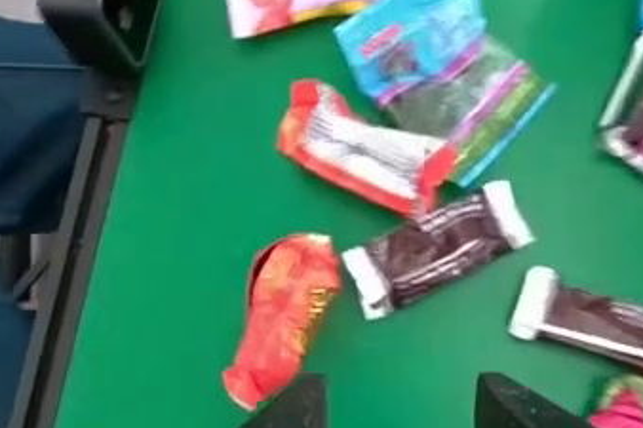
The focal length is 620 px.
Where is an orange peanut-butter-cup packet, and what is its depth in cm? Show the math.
Location: (295, 272)
Edges: (236, 399), (317, 234)
Apparent span = √((317 − 236)² + (399 − 234)²) = 184 px
Real span ≈ 7.5 cm
Depth = focal length × real span / apparent span = 620 × 7.5 / 184 = 25.3 cm
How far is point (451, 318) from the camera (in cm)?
26.7
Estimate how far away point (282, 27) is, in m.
0.28
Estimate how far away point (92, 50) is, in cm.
25.4
